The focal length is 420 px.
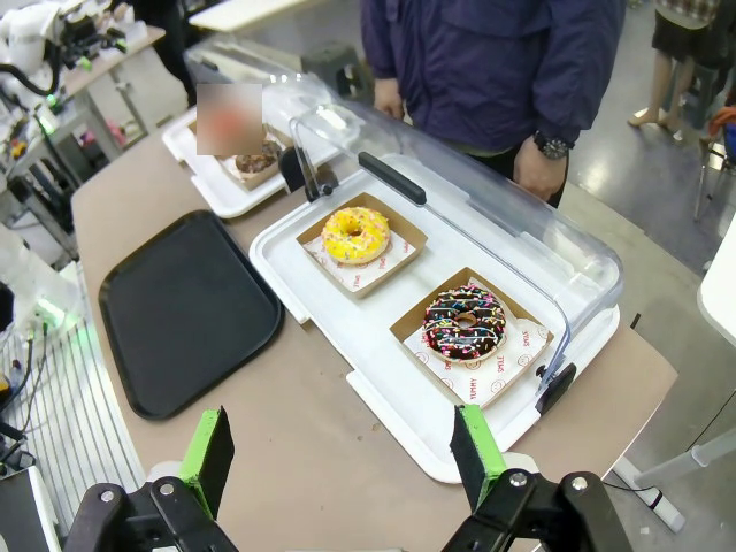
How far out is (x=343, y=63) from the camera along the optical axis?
2219 mm

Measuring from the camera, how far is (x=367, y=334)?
0.51 m

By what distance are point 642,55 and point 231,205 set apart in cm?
316.4

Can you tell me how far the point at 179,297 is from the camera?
0.61 m

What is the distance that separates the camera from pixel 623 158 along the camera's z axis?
1.72 m

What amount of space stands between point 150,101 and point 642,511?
3.66m

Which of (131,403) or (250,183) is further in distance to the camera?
(250,183)

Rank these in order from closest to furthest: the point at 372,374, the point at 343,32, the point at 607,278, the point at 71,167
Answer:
the point at 607,278, the point at 372,374, the point at 71,167, the point at 343,32

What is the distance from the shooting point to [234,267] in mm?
622

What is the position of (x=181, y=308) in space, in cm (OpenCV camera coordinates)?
(-28.9, 3.8, 59.8)

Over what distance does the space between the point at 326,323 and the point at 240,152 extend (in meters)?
0.44

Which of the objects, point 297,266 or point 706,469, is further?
point 706,469

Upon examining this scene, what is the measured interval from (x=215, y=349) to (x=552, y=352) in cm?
43.2

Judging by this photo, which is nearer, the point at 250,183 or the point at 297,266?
the point at 297,266

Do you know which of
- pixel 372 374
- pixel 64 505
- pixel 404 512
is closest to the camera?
pixel 404 512

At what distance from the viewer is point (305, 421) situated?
46.1cm

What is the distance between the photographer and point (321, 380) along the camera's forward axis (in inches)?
19.21

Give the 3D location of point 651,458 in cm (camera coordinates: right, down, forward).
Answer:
(86.1, 53.1, 98.3)

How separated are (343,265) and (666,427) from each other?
117.6cm

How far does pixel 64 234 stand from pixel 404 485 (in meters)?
2.30

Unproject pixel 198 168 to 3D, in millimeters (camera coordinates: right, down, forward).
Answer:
(-356, -242, 800)

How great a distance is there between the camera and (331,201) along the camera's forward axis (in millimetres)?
640

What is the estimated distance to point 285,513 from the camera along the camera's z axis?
0.40 metres
